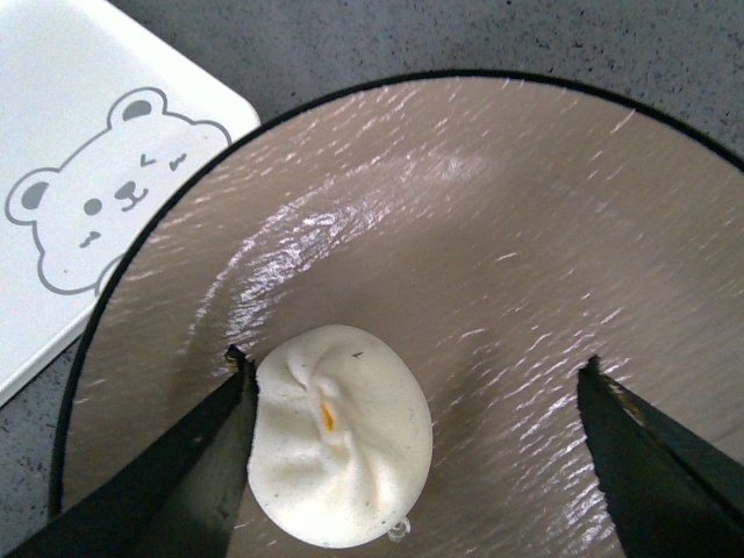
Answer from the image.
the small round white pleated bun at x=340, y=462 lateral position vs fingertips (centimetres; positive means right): -1.6
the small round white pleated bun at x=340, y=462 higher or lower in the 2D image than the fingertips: lower
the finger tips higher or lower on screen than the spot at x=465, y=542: higher
